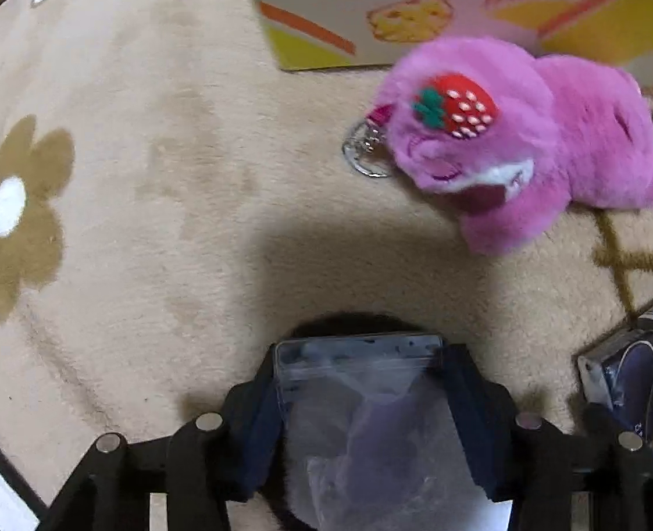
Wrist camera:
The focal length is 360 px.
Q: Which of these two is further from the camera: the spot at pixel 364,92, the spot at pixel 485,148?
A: the spot at pixel 364,92
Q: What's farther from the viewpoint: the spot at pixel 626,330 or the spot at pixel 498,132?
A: the spot at pixel 626,330
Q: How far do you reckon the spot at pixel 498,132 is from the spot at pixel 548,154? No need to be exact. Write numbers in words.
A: one inch
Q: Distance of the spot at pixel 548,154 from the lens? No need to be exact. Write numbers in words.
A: three inches
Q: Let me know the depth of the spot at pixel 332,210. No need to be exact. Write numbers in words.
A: five inches
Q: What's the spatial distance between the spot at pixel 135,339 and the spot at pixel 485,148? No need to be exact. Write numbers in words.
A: five inches
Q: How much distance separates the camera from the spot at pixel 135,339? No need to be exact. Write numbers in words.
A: five inches
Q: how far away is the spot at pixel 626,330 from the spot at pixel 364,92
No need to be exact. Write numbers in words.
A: five inches
